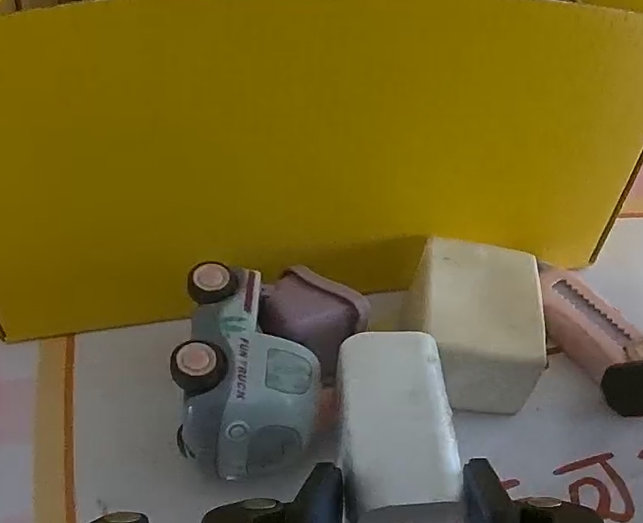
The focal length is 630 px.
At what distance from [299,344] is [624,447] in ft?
0.386

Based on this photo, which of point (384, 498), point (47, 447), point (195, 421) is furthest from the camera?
point (47, 447)

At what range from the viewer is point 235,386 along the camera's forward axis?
15.5cm

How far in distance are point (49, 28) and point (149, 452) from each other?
124 millimetres

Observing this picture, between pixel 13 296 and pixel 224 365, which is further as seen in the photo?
pixel 13 296

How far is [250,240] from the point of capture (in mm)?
200

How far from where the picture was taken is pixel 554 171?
0.207 m

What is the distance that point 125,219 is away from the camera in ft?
0.600

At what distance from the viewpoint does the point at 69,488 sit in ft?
0.562

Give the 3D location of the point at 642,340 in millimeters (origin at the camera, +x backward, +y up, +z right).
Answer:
(-208, -28, 118)

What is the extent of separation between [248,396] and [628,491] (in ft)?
0.422

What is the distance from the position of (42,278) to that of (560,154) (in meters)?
0.178

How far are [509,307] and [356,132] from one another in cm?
7.5

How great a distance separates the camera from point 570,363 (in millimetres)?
217

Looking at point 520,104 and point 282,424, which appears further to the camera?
point 520,104

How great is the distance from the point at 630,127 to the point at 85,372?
208 millimetres

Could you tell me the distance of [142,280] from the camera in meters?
0.202

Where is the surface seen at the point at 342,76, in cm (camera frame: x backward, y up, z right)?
(-16.5, 5.0, 0.5)

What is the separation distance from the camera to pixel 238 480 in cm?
17.7

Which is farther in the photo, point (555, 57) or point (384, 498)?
point (555, 57)

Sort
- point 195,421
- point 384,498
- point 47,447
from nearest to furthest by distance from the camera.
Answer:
point 384,498
point 195,421
point 47,447

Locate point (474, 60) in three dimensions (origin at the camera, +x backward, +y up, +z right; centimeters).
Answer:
(-16.9, 5.8, 4.2)

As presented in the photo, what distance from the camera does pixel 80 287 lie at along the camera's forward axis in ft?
0.647
